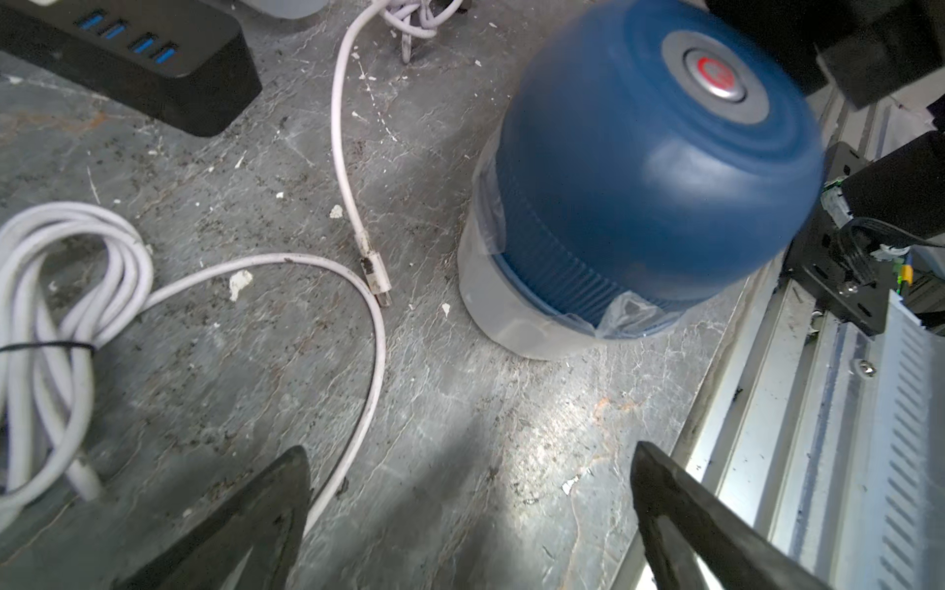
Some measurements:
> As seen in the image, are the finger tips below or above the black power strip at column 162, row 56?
below
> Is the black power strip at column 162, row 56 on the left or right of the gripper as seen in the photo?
left
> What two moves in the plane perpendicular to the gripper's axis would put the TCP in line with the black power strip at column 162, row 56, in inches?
5.2 inches left / 4.1 inches up
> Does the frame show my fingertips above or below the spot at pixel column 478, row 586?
above
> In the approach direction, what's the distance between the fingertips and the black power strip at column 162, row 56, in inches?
4.2 inches
